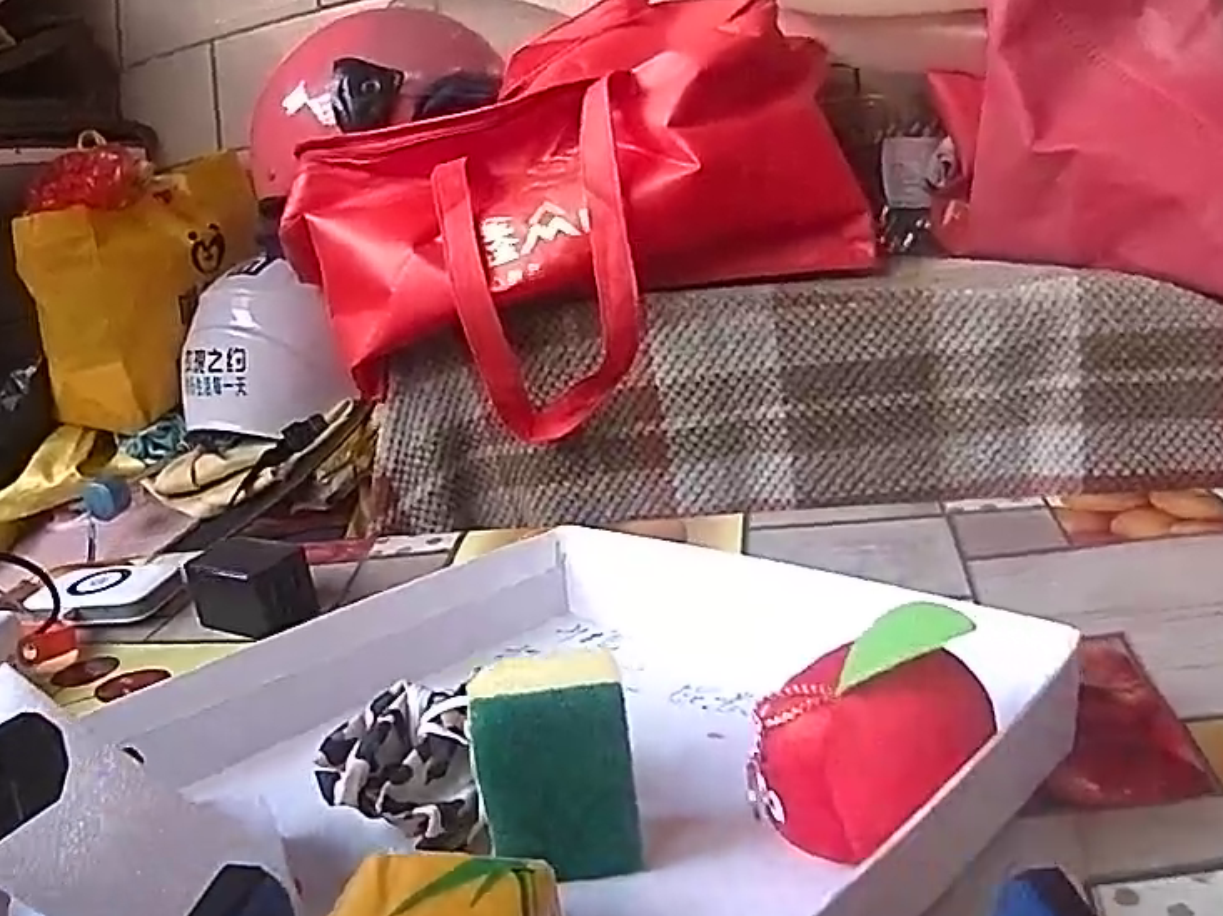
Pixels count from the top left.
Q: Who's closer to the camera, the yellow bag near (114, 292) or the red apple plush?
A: The red apple plush sits closer.
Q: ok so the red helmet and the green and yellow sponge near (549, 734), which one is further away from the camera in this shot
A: Looks like the red helmet.
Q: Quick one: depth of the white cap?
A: 0.819 m, roughly.
